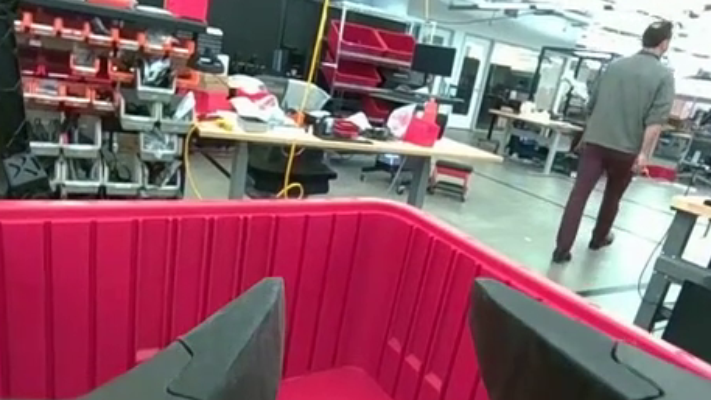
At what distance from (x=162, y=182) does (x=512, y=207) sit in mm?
3521

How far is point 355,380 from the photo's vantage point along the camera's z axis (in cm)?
57.3

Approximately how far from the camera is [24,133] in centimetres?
54.3

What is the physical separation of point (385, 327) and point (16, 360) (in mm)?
361

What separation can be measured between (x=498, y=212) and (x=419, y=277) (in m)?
4.28

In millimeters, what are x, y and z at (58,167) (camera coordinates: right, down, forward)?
(-1273, -140, 2070)

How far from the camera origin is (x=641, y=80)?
361.5 centimetres

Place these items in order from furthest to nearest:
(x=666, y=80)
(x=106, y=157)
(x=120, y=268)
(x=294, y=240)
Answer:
(x=666, y=80) → (x=106, y=157) → (x=294, y=240) → (x=120, y=268)

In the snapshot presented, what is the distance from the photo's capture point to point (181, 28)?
2.17 meters

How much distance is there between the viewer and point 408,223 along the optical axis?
54.4cm

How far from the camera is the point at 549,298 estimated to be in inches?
15.74

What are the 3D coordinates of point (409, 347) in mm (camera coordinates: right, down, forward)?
(57, 158, 534)

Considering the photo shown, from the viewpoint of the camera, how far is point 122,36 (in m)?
2.07

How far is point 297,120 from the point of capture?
275.9 centimetres

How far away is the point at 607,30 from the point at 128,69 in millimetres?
5633

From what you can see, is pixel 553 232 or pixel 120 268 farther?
pixel 553 232

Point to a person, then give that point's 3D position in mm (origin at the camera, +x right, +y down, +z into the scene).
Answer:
[613,125], at (1860, -538, 3726)

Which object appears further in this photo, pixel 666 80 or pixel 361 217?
pixel 666 80
